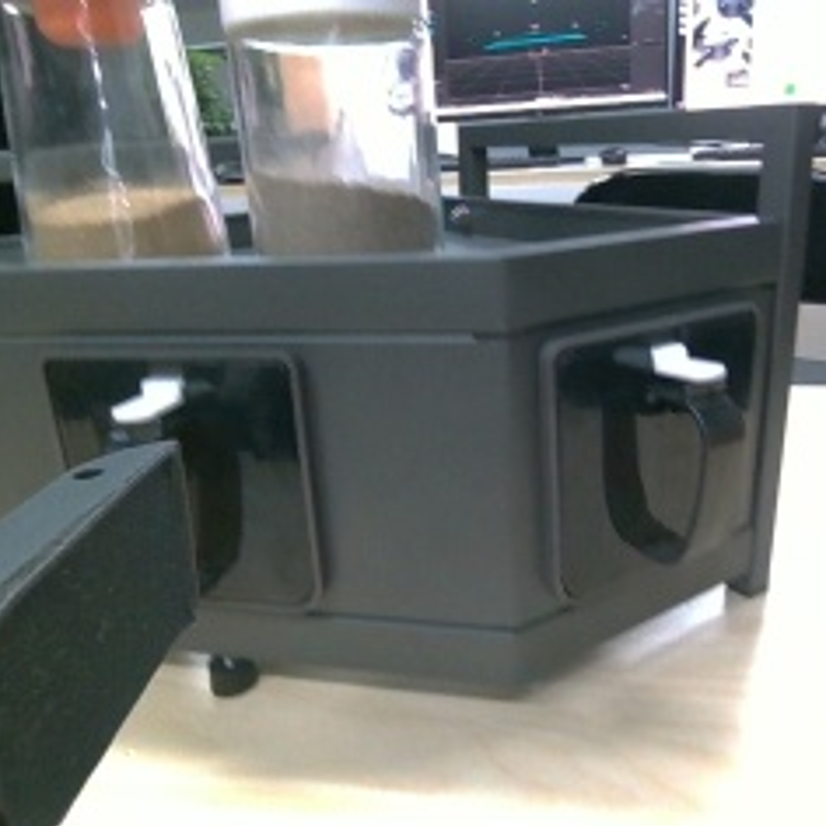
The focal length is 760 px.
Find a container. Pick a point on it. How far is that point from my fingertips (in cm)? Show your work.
Where the fingertips would meet: pixel (545, 465), depth ~ 11.2 cm
Container: pixel (330, 57), depth ~ 21.1 cm
Ahead = object depth - fingertip depth = 21.1 - 11.2 = 9.9 cm
Right of the fingertips ~ -5.2 cm
Down from the fingertips ~ -10.7 cm
Total distance = sqrt(ahead**2 + right**2 + down**2) = sqrt(9.9**2 + (-5.2)**2 + (-10.7)**2) = 15.5 cm
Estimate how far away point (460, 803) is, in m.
0.190
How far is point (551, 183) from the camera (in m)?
1.566
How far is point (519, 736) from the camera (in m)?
0.213
